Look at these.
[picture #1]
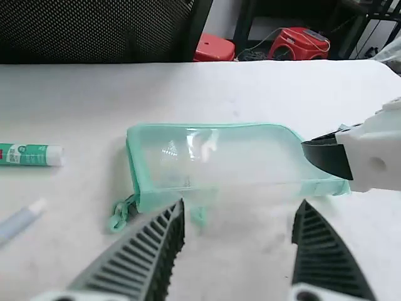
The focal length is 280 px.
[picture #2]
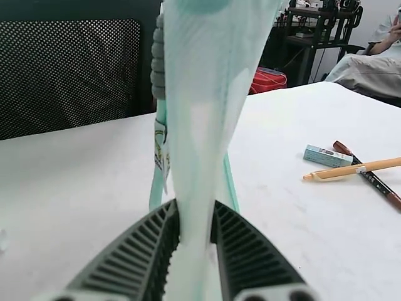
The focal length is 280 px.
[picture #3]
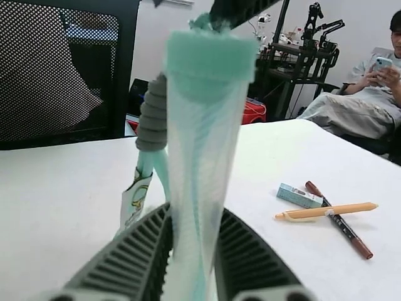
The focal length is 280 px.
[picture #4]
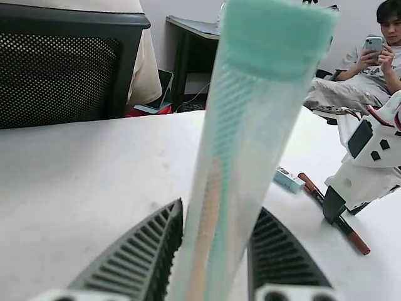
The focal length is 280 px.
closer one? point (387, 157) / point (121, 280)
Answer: Point (121, 280).
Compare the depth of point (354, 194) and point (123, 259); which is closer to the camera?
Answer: Point (123, 259).
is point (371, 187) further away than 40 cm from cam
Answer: No.
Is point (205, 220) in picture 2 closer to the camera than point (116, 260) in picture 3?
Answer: No.
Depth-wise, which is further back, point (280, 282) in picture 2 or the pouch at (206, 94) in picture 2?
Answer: The pouch at (206, 94) in picture 2.
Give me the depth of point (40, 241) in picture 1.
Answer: About 21.1 cm.
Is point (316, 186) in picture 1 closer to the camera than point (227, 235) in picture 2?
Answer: No.
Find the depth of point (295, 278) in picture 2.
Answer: About 8.4 cm.
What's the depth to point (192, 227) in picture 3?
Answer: About 11.3 cm.
